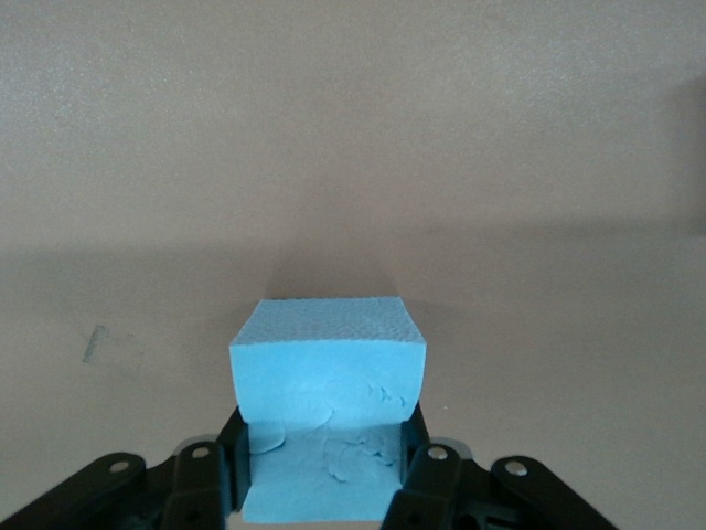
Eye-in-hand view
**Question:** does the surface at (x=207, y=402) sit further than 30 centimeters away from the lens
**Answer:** no

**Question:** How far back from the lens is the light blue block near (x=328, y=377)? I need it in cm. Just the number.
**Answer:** 12.6

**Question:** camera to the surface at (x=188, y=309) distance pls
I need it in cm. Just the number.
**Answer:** 18.2

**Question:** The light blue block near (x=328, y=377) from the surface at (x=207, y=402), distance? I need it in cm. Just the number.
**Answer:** 9.1

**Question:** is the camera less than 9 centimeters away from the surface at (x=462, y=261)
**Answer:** no

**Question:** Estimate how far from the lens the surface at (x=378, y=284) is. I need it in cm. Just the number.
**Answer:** 18.0

